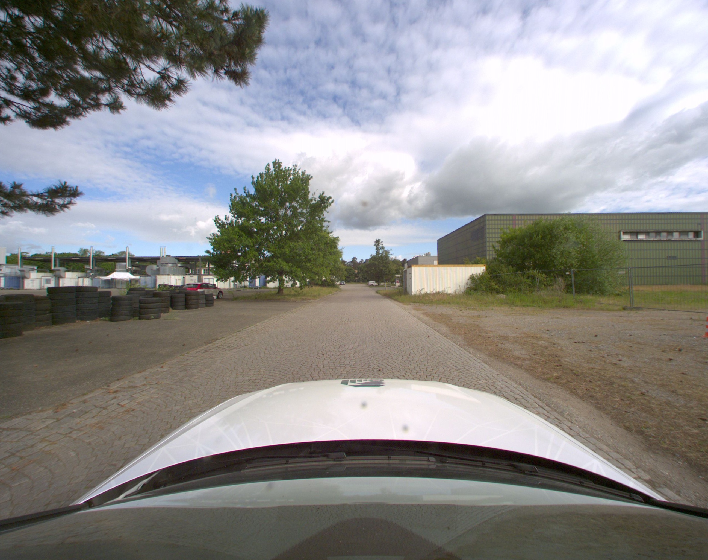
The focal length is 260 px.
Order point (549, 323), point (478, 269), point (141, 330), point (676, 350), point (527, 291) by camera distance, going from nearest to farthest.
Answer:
point (676, 350) → point (141, 330) → point (549, 323) → point (527, 291) → point (478, 269)

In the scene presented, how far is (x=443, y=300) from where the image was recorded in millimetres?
17560

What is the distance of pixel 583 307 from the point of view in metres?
13.6

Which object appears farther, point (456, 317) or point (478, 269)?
point (478, 269)

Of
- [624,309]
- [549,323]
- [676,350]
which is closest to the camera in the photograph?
[676,350]

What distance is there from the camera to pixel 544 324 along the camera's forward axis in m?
8.70

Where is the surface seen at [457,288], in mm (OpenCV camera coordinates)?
(8115, 824, 21761)

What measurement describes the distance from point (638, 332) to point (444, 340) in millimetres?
5541

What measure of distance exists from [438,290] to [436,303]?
4949 millimetres

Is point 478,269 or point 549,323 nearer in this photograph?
point 549,323

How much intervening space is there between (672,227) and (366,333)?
5124cm

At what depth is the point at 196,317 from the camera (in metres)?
11.2

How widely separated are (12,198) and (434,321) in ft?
35.6

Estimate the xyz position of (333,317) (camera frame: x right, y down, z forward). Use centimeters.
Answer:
(-109, 167, 1154)

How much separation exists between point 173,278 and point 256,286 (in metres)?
17.3

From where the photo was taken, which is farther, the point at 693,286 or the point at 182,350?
the point at 693,286

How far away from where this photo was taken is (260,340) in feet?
24.1

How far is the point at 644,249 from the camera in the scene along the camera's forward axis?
3568cm

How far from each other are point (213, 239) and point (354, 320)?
14403mm

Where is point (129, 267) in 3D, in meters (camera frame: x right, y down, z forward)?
(-50.22, -2.34, 57.90)

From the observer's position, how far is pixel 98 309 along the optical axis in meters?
10.5

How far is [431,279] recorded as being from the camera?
21.8 meters

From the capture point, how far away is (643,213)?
3577 centimetres
